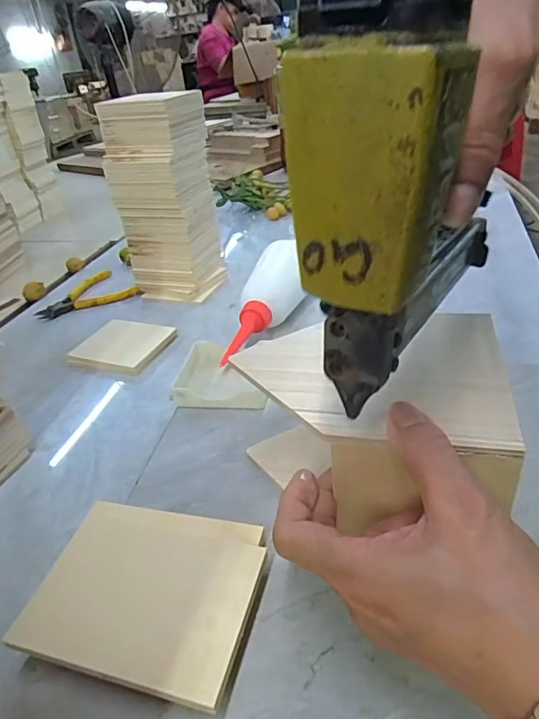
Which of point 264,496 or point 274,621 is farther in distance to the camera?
point 264,496

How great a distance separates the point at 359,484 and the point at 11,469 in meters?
0.265

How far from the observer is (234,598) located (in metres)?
0.228

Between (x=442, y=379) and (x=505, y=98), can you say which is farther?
(x=442, y=379)

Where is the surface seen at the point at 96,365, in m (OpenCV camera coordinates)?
(-0.167, 0.005, 0.463)

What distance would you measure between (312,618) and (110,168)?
0.462m

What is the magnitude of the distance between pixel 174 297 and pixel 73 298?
0.131 meters

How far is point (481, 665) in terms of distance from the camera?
0.508 feet

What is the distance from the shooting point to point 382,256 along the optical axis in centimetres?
15.6

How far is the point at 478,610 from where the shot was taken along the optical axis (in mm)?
157

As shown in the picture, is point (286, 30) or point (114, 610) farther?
point (286, 30)

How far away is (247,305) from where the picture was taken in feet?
1.493

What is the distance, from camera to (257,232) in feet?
2.437

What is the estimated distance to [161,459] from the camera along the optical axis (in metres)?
0.342

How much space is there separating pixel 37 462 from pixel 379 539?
281 millimetres

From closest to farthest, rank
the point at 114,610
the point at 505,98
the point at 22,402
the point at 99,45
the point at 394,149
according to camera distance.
the point at 394,149
the point at 505,98
the point at 114,610
the point at 22,402
the point at 99,45

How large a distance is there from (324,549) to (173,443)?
18.8 centimetres

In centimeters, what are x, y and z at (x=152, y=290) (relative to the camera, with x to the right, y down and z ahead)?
(-14.1, -8.3, 57.9)

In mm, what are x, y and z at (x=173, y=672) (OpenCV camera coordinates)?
(-41, 133, 204)

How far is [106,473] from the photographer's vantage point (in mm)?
349

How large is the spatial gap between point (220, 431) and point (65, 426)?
0.140 meters

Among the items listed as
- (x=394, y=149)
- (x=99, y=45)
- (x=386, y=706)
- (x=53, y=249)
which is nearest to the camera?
(x=394, y=149)

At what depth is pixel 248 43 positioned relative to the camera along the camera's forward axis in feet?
6.489
